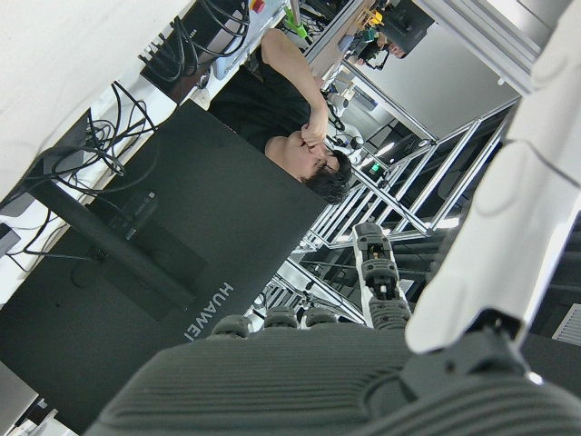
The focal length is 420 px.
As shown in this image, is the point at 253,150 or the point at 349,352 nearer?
the point at 349,352

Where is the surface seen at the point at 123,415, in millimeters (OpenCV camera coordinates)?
(-31, 35, 76)

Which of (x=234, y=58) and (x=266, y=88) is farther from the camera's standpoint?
(x=266, y=88)

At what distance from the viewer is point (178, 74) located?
61.4 cm

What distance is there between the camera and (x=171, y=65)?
66.9 centimetres

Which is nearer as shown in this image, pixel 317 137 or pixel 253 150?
pixel 253 150

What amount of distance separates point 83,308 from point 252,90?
94.1 cm

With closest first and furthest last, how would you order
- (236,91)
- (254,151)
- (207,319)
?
(207,319)
(254,151)
(236,91)

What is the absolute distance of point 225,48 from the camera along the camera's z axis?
2.582 feet

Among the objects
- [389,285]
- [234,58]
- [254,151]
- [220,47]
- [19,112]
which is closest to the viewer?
[389,285]

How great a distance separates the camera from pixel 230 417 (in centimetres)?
7.7

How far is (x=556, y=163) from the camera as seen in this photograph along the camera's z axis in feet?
0.243

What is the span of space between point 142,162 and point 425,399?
709 mm

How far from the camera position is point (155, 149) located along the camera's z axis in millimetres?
718

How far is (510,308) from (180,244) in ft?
2.154

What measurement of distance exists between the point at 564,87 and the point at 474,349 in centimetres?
5.0

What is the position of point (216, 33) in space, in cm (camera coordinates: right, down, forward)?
(-13.4, -33.4, 74.8)

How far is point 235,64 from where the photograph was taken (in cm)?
109.7

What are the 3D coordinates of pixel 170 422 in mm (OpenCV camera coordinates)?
(-22, 36, 76)

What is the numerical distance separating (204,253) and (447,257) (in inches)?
24.91

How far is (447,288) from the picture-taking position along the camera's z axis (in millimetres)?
81

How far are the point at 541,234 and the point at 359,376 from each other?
0.146ft

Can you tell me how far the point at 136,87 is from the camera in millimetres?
788
